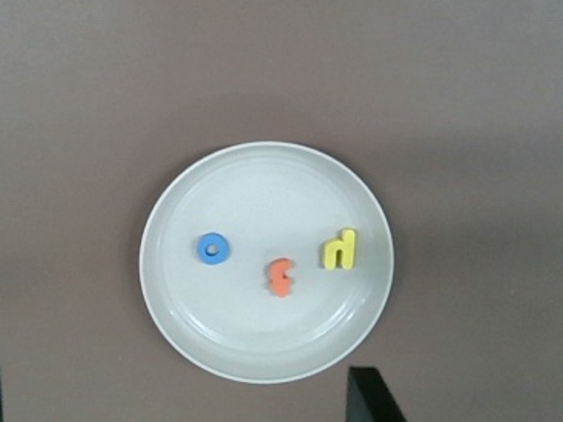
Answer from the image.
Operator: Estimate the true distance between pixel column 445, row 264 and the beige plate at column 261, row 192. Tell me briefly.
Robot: Around 0.164 m.
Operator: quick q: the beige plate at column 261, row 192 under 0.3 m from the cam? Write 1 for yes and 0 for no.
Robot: 0
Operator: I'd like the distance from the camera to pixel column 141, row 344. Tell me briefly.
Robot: Pixel column 141, row 344 sits about 0.499 m away.
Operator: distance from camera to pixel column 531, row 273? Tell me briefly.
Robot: 0.517 m from the camera.
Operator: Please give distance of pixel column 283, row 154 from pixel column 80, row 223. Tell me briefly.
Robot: That's roughly 0.172 m.
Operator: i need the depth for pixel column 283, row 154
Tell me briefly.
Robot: Pixel column 283, row 154 sits about 0.458 m away.
